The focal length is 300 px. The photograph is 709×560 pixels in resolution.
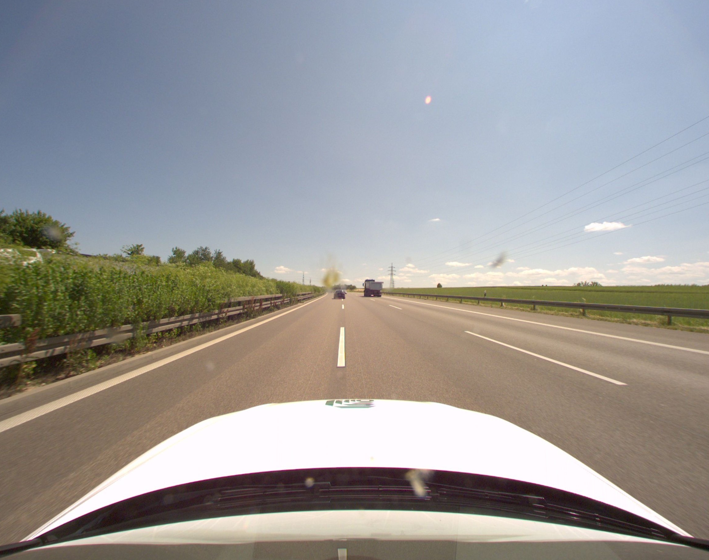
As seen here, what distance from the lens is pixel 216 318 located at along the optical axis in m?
11.1

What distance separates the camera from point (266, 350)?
298 inches

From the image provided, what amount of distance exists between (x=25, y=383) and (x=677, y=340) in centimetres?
1484

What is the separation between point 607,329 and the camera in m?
11.0

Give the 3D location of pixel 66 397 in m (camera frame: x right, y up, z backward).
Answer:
(-4.34, -1.74, -4.31)

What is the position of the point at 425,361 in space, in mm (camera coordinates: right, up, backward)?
(1482, -1713, -6338)

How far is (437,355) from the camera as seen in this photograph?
6.92m

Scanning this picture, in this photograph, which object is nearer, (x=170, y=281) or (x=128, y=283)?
(x=128, y=283)

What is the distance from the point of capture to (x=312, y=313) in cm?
1929

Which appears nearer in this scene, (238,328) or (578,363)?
(578,363)

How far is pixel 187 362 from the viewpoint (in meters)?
6.39

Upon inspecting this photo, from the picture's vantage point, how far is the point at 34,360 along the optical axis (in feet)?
14.1

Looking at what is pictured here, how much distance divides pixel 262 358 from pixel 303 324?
6.69 m

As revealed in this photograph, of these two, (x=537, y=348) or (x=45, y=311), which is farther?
(x=537, y=348)

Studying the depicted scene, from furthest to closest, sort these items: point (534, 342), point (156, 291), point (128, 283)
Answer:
point (534, 342), point (156, 291), point (128, 283)

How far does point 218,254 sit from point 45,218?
146 feet

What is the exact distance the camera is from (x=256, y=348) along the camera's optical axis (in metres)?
7.98

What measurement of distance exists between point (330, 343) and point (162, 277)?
5566mm

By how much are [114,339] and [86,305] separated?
1.20 metres

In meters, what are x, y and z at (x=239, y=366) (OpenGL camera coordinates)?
(-2.42, -1.78, -6.08)

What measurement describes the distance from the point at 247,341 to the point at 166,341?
7.11ft

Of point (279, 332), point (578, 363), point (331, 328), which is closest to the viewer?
point (578, 363)

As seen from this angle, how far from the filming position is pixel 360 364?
6.11 metres
